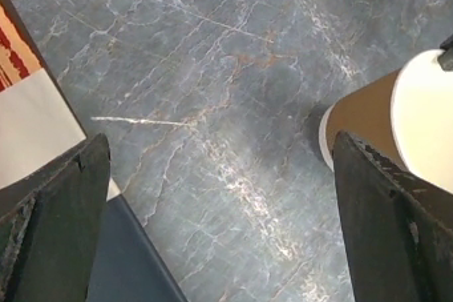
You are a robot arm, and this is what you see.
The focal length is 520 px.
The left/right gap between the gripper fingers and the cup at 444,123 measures 13.4cm right.
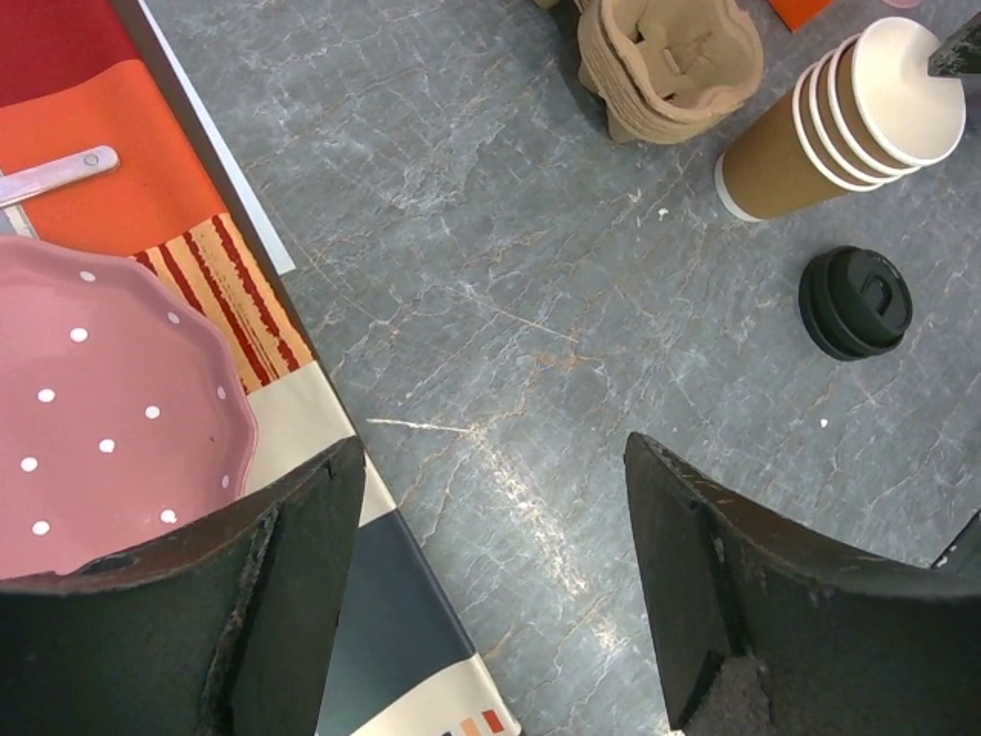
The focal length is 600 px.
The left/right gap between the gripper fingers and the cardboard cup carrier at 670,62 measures 12.1cm right.
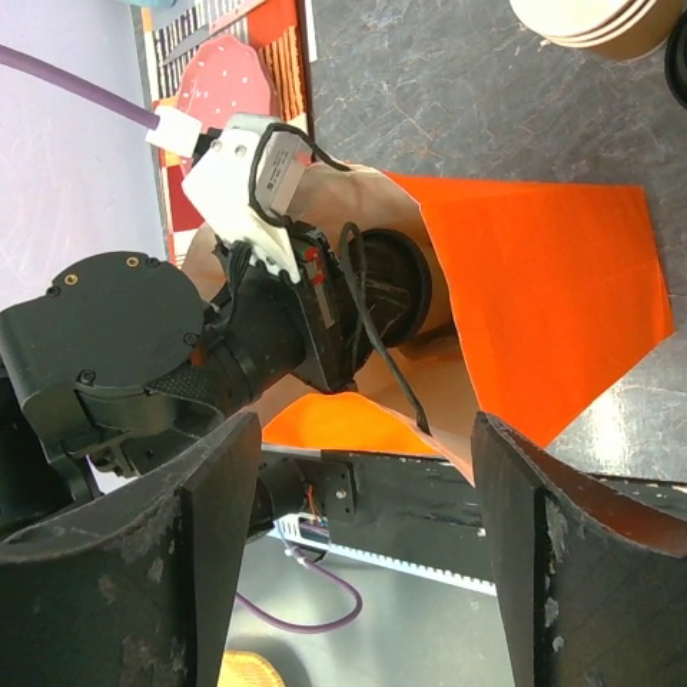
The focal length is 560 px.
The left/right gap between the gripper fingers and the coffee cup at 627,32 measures 15.5cm right.
